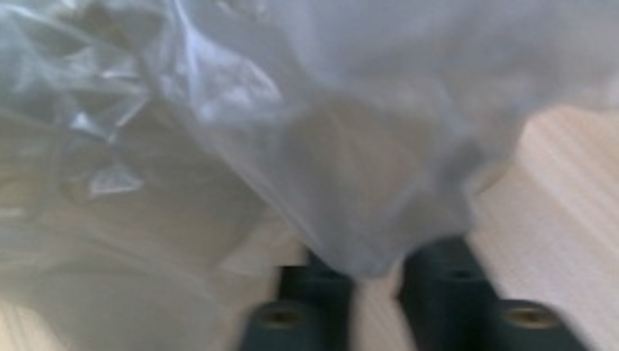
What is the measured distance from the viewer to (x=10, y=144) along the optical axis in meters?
0.22

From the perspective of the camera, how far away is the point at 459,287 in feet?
0.25

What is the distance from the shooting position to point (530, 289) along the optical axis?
16.5 cm

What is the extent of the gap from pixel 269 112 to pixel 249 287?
78 mm

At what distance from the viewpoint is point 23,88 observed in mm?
210

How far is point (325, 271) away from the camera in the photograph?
87 millimetres

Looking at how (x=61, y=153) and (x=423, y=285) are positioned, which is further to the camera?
(x=61, y=153)

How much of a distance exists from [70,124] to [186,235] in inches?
2.64

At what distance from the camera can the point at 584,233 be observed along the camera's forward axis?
0.17 meters

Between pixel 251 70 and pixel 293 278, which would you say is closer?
pixel 293 278

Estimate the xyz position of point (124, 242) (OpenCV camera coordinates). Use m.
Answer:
(-0.078, 0.028, 0.206)

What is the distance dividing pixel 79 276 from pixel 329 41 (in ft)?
0.48

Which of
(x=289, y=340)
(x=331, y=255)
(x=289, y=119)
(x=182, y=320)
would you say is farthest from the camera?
(x=182, y=320)

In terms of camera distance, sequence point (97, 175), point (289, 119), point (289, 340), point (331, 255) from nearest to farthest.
point (289, 340), point (331, 255), point (289, 119), point (97, 175)

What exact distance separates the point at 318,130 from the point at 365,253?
0.142ft

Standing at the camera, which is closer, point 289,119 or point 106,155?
point 289,119

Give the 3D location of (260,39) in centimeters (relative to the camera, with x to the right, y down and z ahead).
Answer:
(-1.5, -4.2, 15.3)

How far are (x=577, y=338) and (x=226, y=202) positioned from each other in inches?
6.05

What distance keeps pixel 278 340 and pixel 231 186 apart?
0.445 feet

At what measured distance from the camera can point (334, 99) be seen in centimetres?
13.1

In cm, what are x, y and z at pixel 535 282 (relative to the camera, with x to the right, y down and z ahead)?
(8.0, 3.8, 16.6)

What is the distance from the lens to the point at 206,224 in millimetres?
201

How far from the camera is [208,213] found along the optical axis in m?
0.20
